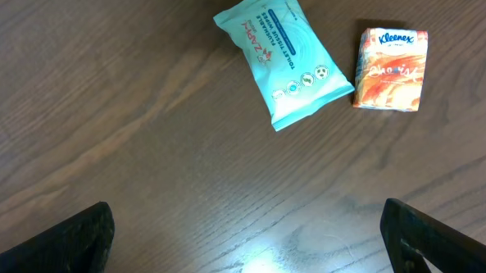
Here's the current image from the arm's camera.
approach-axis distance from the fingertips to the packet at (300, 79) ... 17.6 centimetres
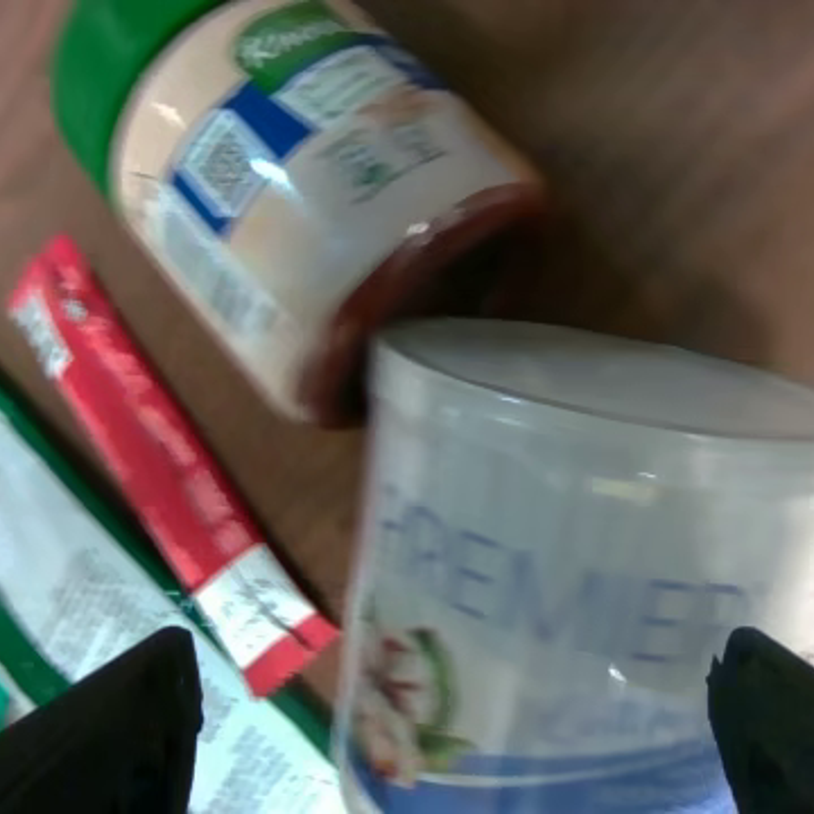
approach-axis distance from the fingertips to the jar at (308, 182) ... 4.5 centimetres
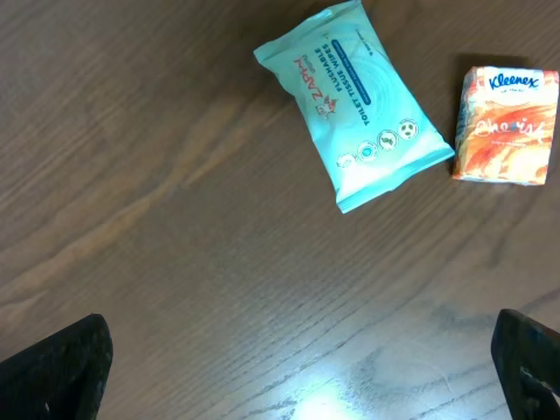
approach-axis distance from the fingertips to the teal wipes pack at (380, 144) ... 17.5 centimetres
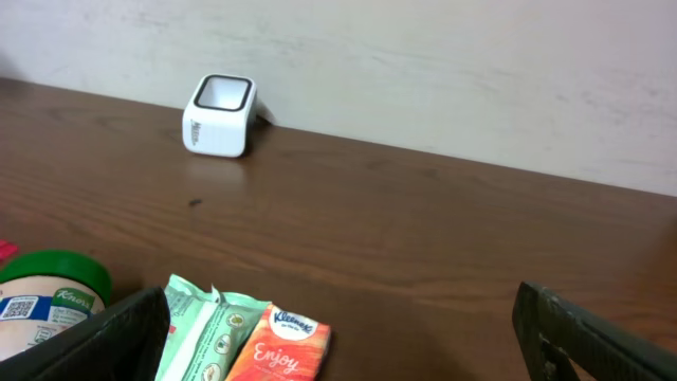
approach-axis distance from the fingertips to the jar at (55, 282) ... 9.3 centimetres
